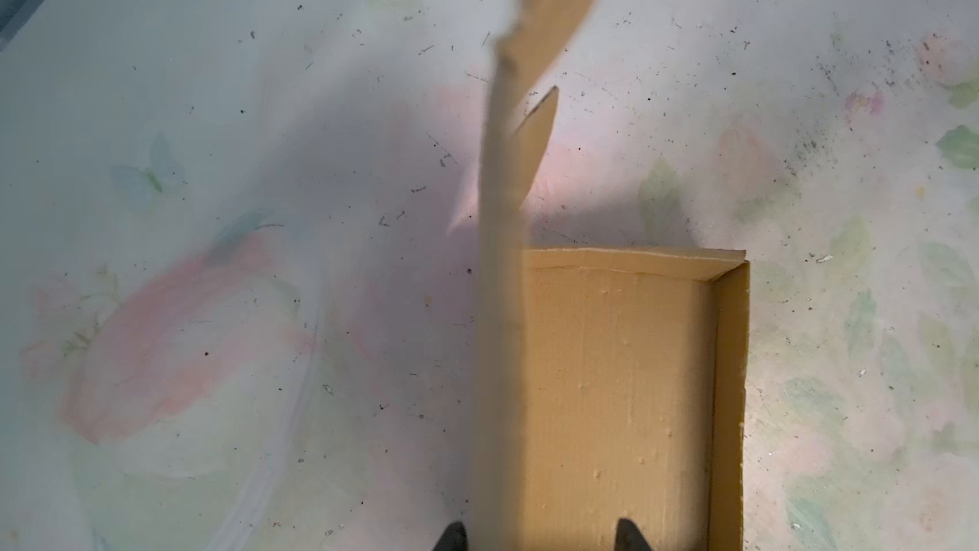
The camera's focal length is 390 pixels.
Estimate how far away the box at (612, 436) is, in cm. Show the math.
Actual size ≈ 13.4 cm
Edges: (519, 434), (741, 441)
Size in the image = √((741 - 519)² + (441 - 434)²) = 222 px
Depth = focal length · actual size / size in the image = 390 · 13.4 / 222 = 23.5 cm
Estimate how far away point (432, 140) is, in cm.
25.8
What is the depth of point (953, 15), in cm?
27.2
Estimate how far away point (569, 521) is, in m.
0.250
